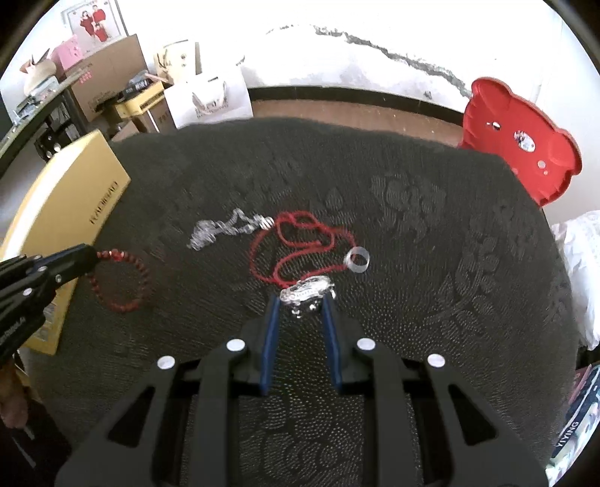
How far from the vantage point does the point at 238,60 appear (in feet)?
3.564

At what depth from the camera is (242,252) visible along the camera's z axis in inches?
8.03

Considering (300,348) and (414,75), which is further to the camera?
(414,75)

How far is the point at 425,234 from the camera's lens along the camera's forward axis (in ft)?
0.656

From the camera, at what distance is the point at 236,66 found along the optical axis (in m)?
0.946

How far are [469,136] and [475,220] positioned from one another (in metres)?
0.445

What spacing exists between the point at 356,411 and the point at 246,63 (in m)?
1.668

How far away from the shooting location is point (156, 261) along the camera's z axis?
20.5 cm

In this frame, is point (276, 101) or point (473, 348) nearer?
point (473, 348)

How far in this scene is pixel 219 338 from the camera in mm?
164

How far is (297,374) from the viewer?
5.82 inches

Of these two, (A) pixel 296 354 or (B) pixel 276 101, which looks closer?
(A) pixel 296 354

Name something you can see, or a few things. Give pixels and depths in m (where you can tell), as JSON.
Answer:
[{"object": "white wall", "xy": [375, 49]}, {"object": "black baseboard", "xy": [337, 93], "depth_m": 1.199}, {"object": "dark jagged crack", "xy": [426, 66], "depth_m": 0.878}, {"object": "white paper bag", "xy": [210, 97], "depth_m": 0.948}, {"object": "dark metal rack", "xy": [33, 124]}]

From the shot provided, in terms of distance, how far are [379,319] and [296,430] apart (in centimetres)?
10.6

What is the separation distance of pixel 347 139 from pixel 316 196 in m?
0.116

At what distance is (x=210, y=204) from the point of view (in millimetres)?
239

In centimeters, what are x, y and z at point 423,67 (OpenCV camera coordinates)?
(71.3, -103.9, 89.5)

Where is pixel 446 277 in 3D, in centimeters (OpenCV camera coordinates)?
(13.0, 2.9, 17.6)
